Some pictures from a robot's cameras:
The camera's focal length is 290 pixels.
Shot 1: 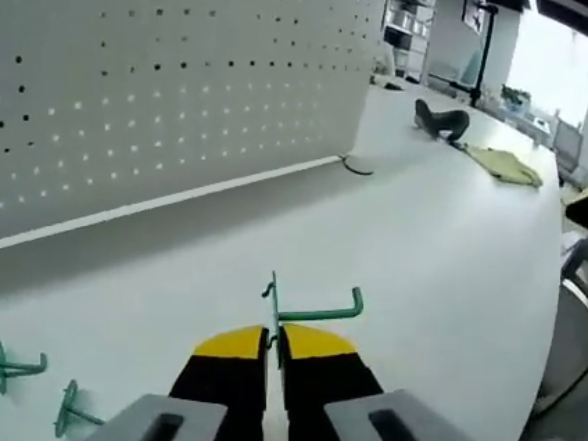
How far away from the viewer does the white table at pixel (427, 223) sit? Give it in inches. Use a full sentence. The z-distance from the camera to the white table at pixel (427, 223) is 14.5 inches.
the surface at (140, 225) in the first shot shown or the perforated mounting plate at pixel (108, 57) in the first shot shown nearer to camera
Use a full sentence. Checking the surface at (140, 225) in the first shot shown against the perforated mounting plate at pixel (108, 57) in the first shot shown, the one with less depth is the perforated mounting plate at pixel (108, 57) in the first shot shown.
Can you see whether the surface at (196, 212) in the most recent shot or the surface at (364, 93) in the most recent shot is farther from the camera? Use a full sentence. From the camera's viewpoint, the farther of the surface at (196, 212) in the most recent shot and the surface at (364, 93) in the most recent shot is the surface at (364, 93) in the most recent shot.
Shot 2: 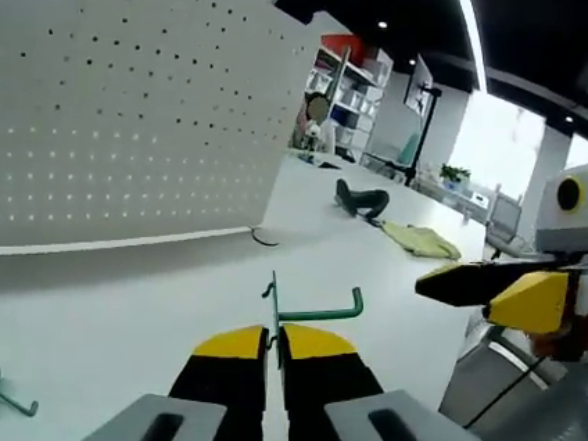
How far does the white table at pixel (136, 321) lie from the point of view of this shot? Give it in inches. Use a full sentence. Along the camera's viewing axis, the white table at pixel (136, 321) is 10.1 inches out.
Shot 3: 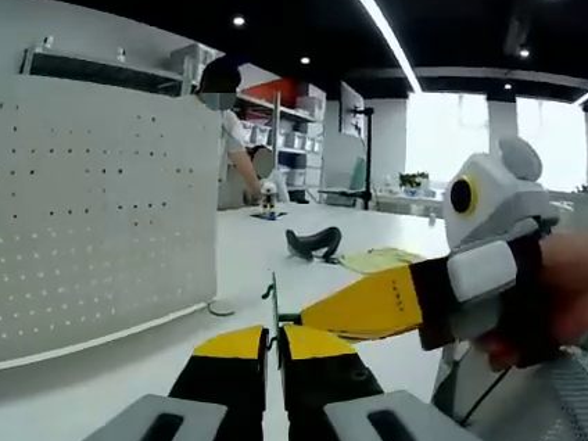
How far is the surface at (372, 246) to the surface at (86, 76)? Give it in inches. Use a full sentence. Between the surface at (372, 246) and the surface at (86, 76), the distance is 104.9 inches.
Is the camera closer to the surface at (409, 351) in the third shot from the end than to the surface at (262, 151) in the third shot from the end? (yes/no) yes
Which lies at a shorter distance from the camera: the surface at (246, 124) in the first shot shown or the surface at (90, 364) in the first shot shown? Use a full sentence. In the comparison between the surface at (246, 124) in the first shot shown and the surface at (90, 364) in the first shot shown, the closer to the camera is the surface at (90, 364) in the first shot shown.
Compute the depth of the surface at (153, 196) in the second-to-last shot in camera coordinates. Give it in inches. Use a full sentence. Judging by eye, the surface at (153, 196) in the second-to-last shot is 14.1 inches from the camera.
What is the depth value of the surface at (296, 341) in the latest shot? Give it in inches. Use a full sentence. The surface at (296, 341) in the latest shot has a depth from the camera of 3.8 inches.
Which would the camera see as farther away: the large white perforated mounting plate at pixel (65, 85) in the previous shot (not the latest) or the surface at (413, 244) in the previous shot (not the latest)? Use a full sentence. Ranking the large white perforated mounting plate at pixel (65, 85) in the previous shot (not the latest) and the surface at (413, 244) in the previous shot (not the latest) by depth, the farther comes out as the surface at (413, 244) in the previous shot (not the latest).
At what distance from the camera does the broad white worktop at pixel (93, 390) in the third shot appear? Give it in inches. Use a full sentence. The broad white worktop at pixel (93, 390) in the third shot lies at roughly 9.8 inches from the camera.
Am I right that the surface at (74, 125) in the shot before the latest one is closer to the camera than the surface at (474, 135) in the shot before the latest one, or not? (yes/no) yes
